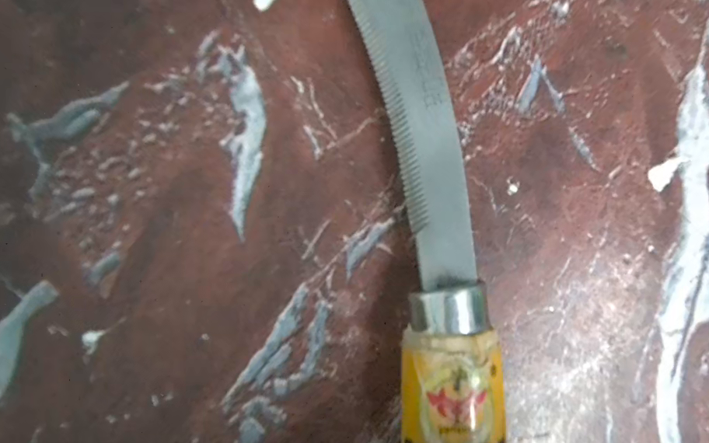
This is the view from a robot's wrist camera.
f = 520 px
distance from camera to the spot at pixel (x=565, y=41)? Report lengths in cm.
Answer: About 11.8 centimetres
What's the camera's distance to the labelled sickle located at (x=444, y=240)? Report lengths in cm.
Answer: About 11.2 centimetres
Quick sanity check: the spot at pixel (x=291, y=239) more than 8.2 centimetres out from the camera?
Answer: Yes
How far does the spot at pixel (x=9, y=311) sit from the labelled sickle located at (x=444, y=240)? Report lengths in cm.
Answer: About 8.8 centimetres
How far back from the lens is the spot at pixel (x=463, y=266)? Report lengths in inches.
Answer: About 4.4 inches
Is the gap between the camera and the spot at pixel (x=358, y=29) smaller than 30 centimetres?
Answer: Yes
